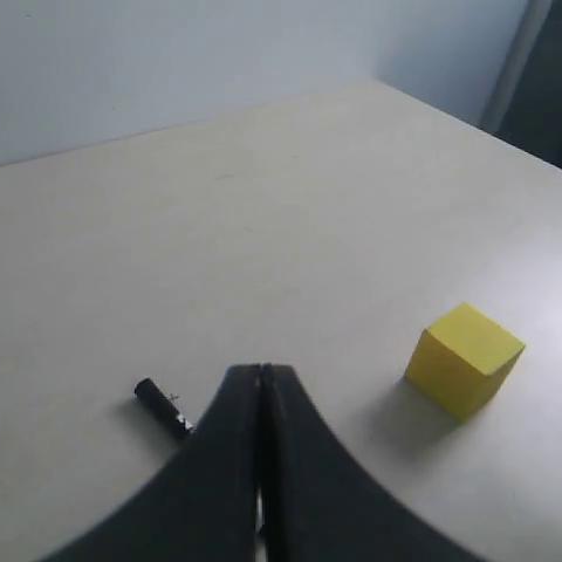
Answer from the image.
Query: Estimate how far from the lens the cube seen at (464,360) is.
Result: 17.6 in
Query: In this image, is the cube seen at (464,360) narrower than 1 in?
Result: no
